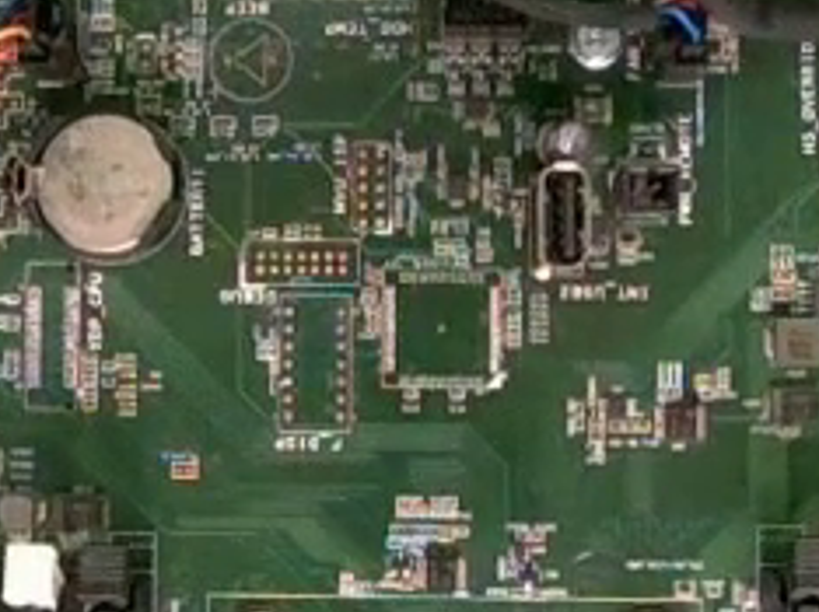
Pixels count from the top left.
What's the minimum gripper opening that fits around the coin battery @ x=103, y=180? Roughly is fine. About 0.02 m, judging by the image.
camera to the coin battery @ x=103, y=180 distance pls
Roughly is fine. Approximately 0.20 m.
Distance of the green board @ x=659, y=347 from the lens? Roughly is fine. Roughly 0.20 m.
